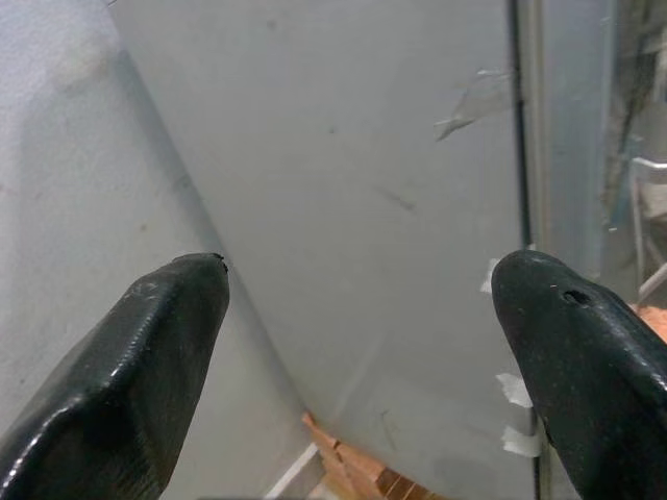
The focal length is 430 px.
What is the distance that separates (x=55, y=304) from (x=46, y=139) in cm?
19.6

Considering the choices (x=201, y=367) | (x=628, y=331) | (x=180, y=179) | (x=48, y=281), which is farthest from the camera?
(x=180, y=179)

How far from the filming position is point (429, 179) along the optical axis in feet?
0.960

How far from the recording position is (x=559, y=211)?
0.821ft

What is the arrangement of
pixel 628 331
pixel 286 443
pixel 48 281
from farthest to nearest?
1. pixel 286 443
2. pixel 48 281
3. pixel 628 331

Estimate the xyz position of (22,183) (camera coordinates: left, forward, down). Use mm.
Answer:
(354, 463, -77)

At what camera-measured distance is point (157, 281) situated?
0.077 m

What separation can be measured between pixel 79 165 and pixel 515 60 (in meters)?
0.491

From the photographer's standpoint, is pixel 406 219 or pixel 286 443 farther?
pixel 286 443

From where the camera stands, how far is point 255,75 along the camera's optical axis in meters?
0.343

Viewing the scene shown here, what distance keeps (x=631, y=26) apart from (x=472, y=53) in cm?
7.1

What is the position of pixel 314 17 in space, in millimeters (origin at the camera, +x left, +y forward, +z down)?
(17, 274, -155)

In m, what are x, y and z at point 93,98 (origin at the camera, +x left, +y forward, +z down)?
(0.293, 0.494, -0.183)

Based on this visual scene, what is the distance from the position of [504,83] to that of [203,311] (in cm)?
20.8

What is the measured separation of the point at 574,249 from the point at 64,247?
1.760ft

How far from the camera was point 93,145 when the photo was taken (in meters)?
0.503

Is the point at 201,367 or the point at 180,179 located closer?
the point at 201,367

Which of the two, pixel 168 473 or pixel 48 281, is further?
pixel 48 281

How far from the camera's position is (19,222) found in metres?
0.468

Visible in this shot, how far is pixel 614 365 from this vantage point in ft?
0.202

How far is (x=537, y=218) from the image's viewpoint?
260 millimetres

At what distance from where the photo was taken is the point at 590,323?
6.8 cm

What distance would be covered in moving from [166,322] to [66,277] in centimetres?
53.8
